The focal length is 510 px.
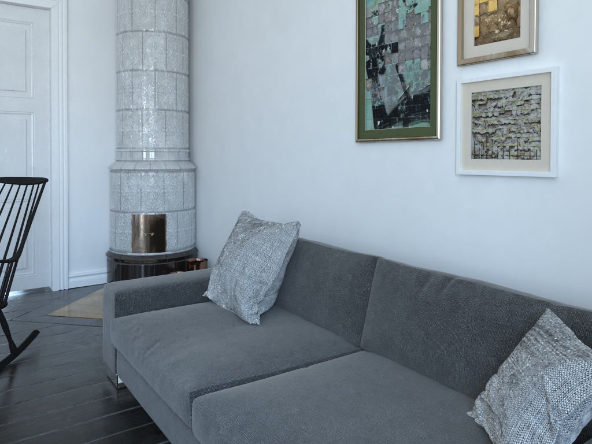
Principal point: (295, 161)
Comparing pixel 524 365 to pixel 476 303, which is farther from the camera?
pixel 476 303

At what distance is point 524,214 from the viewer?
1963 millimetres

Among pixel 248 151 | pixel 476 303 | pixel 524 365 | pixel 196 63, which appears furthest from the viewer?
pixel 196 63

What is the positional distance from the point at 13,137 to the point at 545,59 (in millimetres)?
3933

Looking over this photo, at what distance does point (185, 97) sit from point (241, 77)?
775 mm

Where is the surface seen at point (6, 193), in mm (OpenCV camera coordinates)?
(-2341, 259, 4111)

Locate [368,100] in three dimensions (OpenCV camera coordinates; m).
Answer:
(0.38, -0.32, 2.67)

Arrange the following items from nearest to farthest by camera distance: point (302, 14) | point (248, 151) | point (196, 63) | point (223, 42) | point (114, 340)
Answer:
point (114, 340)
point (302, 14)
point (248, 151)
point (223, 42)
point (196, 63)

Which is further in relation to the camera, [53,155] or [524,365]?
[53,155]

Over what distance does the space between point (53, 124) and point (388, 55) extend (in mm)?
3002

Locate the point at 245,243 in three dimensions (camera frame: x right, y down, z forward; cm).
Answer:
(-25, 40, 249)

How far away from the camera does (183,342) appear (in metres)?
2.10

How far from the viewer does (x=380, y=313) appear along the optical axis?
202 cm

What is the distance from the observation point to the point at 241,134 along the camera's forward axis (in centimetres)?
379

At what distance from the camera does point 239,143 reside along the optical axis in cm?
381

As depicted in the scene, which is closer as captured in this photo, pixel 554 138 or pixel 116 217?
pixel 554 138

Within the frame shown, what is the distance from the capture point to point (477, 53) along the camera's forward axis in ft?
6.94

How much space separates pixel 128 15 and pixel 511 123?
3.21 m

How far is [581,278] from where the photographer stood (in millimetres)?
1790

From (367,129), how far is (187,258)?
2239mm

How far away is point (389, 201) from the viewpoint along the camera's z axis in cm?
255

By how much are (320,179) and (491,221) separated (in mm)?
1144

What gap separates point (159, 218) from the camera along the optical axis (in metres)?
4.08
